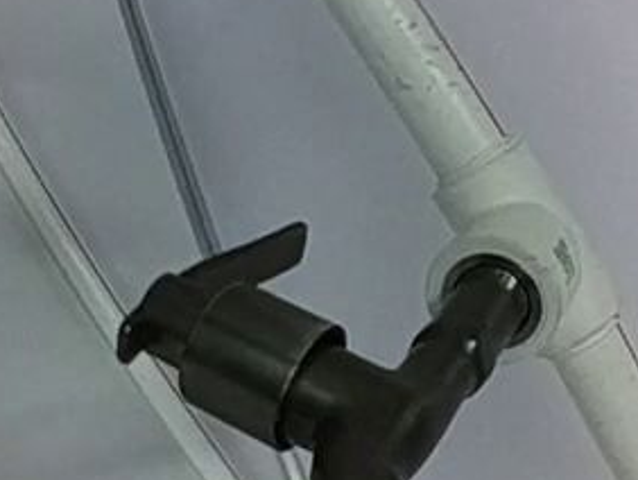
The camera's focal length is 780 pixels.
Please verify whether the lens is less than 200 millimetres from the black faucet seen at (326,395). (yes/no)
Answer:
Yes
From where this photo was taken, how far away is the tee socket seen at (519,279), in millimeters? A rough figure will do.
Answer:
200 millimetres
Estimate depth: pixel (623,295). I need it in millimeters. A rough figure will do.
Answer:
556 millimetres
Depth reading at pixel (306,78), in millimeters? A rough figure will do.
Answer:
724 millimetres
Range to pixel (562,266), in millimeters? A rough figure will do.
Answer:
205 millimetres
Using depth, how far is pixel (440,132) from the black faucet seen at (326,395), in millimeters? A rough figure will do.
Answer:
98 millimetres
